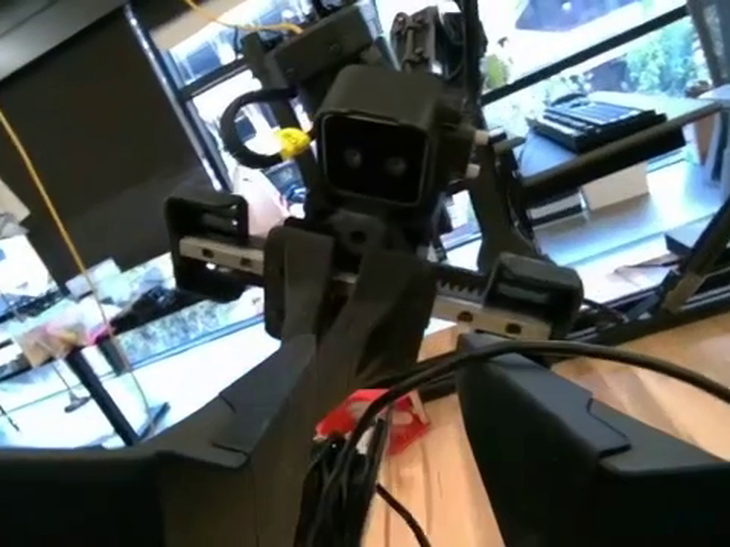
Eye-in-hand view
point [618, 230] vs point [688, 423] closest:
Point [688, 423].
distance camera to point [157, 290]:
2.2 meters.
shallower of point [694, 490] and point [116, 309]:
Point [694, 490].
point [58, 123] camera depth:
3.2 meters.
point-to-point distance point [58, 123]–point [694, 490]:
3.9 meters.
